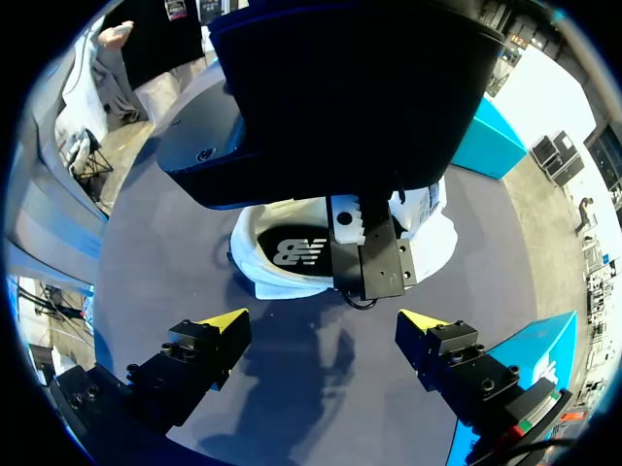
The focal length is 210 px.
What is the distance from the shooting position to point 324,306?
242mm

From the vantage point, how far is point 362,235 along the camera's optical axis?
7.6 centimetres

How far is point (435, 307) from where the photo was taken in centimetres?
25.9

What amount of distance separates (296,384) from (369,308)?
0.441ft

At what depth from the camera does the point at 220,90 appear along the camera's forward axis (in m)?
0.064

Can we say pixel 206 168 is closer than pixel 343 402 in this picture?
Yes

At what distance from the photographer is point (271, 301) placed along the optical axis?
0.771ft

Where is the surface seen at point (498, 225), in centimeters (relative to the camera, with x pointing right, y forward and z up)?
(40.1, 34.7, 3.0)

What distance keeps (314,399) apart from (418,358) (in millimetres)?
191

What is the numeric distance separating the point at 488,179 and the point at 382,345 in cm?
50.4

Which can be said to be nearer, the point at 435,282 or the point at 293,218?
the point at 293,218

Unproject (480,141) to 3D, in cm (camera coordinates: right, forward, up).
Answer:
(33.1, 30.3, 20.7)

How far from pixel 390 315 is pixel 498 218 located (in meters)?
0.373

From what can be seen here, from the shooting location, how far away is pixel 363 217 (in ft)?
0.258

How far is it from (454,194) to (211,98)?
427 millimetres

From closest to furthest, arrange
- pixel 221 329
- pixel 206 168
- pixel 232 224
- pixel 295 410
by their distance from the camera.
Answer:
pixel 206 168 → pixel 221 329 → pixel 295 410 → pixel 232 224

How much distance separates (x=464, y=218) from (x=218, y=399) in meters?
0.500

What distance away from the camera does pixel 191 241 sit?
0.805ft

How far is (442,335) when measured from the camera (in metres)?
0.067

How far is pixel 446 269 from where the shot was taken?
0.934 feet

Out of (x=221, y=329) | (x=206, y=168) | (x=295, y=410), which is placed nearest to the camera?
(x=206, y=168)

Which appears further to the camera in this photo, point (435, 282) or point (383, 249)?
point (435, 282)

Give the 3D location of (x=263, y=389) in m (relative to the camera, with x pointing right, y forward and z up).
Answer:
(-0.074, 0.191, -0.184)
